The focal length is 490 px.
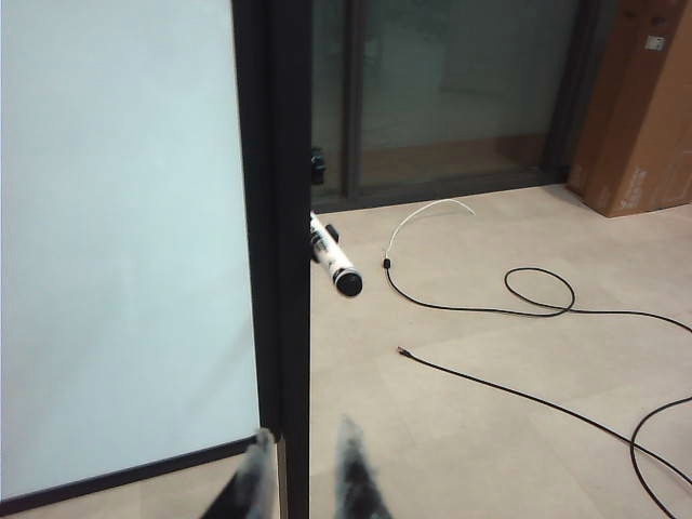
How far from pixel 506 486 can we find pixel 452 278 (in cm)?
82.8

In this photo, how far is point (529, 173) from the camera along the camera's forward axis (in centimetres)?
253.8

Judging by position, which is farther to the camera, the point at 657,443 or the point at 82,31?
the point at 657,443

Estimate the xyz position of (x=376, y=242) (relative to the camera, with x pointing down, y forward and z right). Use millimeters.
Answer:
(-62, 1981, 99)

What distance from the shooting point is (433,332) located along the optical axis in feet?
4.973

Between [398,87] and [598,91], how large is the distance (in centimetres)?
99.4

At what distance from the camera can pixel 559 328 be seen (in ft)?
5.158

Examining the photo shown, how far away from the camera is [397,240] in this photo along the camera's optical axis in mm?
2002

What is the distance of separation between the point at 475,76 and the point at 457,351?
4.207 ft

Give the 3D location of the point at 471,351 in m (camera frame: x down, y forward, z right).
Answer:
(0.277, 1.451, 0.353)

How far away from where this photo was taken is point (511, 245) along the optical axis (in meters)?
2.029

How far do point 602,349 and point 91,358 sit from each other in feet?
4.969

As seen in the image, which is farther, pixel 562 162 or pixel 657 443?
pixel 562 162

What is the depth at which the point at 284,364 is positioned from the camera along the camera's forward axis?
34.5 cm

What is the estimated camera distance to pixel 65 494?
34.8 centimetres

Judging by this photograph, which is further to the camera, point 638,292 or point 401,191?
point 401,191

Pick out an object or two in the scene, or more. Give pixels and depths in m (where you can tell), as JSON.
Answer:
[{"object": "glass door", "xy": [465, 88]}, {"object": "white cable", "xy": [424, 208]}, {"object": "brown cardboard box", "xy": [638, 108], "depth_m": 2.107}, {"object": "pen", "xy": [333, 258], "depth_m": 0.283}]

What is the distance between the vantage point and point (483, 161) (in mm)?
2404
